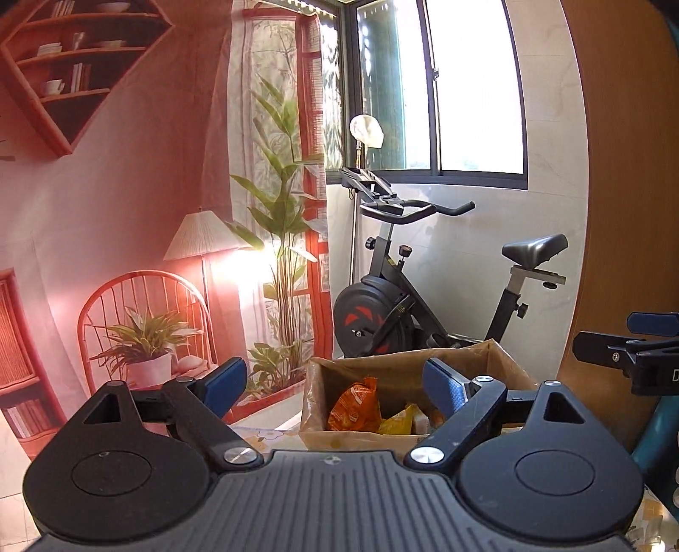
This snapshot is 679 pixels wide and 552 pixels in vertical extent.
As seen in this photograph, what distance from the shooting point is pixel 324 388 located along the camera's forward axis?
18.77 inches

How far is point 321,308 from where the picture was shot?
4.085ft

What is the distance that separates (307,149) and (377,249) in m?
0.544

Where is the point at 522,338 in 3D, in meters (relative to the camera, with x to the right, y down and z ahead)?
(0.845, 0.229, 1.227)

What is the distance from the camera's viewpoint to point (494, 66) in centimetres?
109.7

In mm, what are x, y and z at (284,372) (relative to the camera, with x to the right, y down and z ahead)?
(-186, 320, 1165)

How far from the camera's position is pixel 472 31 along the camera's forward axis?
3.601 ft

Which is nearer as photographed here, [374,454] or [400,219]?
[374,454]

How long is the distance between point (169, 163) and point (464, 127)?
1.337 m

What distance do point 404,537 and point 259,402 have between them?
3.811ft

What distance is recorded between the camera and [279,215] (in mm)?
1027

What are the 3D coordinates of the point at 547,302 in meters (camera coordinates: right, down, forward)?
(0.894, 0.063, 1.110)

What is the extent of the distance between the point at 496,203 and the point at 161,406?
1.396 m

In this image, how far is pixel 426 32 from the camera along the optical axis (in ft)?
4.156

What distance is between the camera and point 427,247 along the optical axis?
1.515 metres

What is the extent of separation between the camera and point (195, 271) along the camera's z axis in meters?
0.850

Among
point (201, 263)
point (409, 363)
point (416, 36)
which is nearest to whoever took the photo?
point (409, 363)

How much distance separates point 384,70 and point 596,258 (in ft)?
5.514

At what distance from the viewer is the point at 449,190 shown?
1.345 meters

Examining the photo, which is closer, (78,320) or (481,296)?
(78,320)

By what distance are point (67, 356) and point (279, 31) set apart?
1222 millimetres

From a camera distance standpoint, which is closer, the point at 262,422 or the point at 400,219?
the point at 400,219

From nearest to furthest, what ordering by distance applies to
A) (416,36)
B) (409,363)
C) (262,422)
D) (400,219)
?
(409,363) < (400,219) < (262,422) < (416,36)
